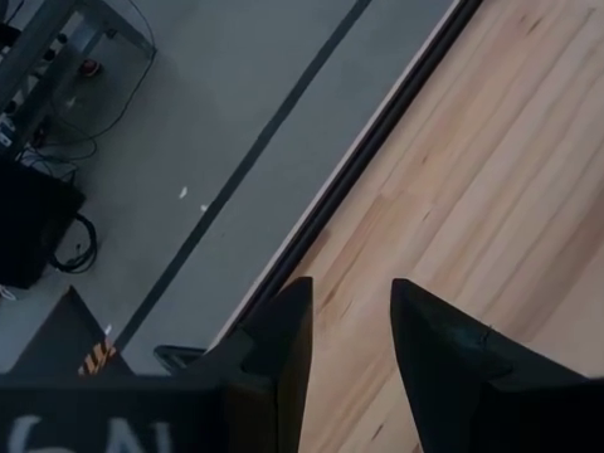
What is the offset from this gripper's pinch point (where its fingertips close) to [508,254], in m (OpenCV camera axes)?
(0.204, 0.010, 0.310)

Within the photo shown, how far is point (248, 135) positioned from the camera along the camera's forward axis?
1.94m

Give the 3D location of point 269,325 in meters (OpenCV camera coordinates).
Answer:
(-0.006, 0.018, 0.076)

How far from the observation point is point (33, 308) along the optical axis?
226.4 cm

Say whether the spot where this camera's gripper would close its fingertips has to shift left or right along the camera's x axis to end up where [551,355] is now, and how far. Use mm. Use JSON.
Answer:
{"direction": "right", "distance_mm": 222}

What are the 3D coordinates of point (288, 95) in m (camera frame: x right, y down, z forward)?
(-0.059, -0.611, 1.903)

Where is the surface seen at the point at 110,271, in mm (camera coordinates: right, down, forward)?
(-954, 223, 2069)

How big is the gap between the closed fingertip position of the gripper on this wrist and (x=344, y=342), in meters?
0.39

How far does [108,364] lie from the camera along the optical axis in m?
1.85

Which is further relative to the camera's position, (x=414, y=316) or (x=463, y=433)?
(x=414, y=316)

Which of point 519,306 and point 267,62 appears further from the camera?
point 267,62

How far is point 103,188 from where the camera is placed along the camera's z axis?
235.1 centimetres

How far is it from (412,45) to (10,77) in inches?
82.86

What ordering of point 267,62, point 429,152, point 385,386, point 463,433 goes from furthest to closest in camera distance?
point 267,62 → point 429,152 → point 385,386 → point 463,433

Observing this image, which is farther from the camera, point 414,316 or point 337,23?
point 337,23

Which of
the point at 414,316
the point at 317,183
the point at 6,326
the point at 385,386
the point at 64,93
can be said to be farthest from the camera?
the point at 64,93

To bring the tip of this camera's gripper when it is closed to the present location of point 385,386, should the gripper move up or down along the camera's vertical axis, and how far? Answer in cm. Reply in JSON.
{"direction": "down", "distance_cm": 15.4}

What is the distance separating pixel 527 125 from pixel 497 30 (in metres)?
0.15

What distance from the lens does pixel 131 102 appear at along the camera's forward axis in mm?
2534

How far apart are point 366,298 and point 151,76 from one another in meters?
2.49

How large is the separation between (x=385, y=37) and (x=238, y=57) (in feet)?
2.73

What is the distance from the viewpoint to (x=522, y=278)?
0.41 m

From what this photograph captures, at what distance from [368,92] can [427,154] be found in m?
1.27

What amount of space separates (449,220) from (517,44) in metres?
0.24

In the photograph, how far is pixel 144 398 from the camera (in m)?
0.04

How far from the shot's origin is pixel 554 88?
45.4cm

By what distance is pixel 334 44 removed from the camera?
187.9 centimetres
